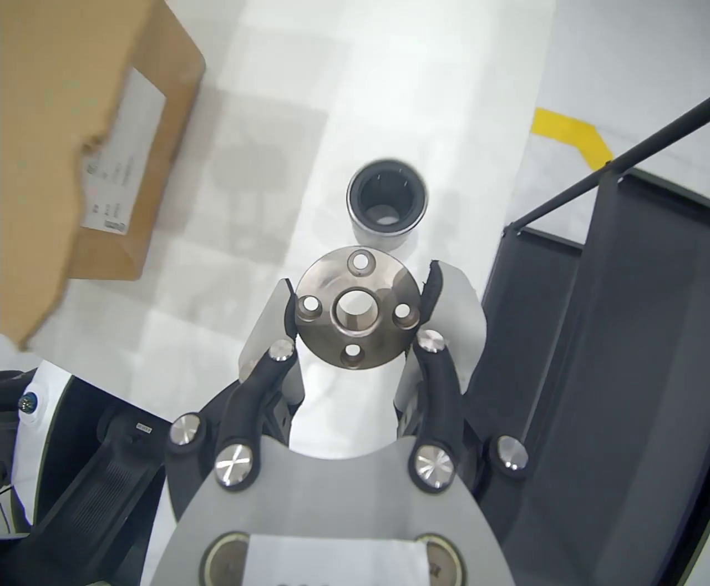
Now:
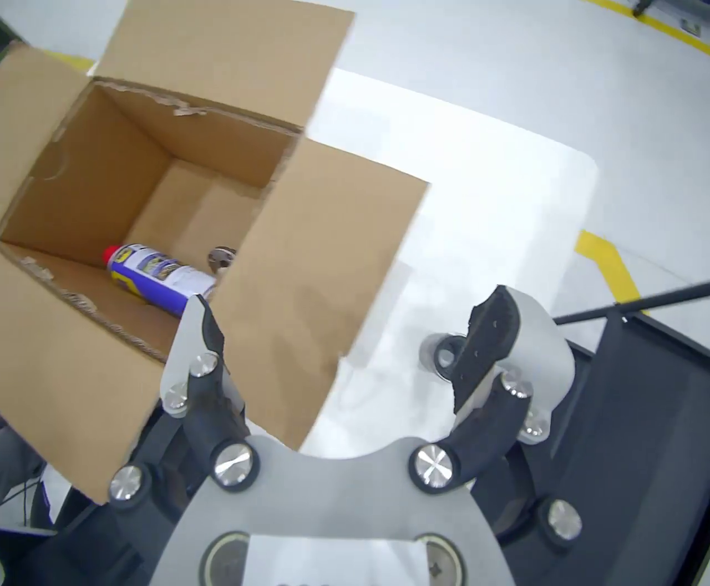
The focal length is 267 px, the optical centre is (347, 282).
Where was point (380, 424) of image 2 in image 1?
hidden
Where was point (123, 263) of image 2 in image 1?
out of view
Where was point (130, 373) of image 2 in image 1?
out of view
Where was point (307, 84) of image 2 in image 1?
out of view
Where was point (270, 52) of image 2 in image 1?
out of view
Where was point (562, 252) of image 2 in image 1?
[538, 54]
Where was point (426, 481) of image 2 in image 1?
on the gripper
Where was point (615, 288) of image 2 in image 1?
hidden
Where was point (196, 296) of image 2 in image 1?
moved
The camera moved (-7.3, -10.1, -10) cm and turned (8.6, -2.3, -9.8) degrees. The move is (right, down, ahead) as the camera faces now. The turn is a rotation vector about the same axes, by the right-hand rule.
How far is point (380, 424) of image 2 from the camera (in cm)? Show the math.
Match in image 1: hidden, so can't triangulate
Estimated depth ≈ 32.7 cm
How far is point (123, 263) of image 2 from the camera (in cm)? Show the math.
Match in image 1: out of view, so can't triangulate
Estimated depth ≈ 32.6 cm
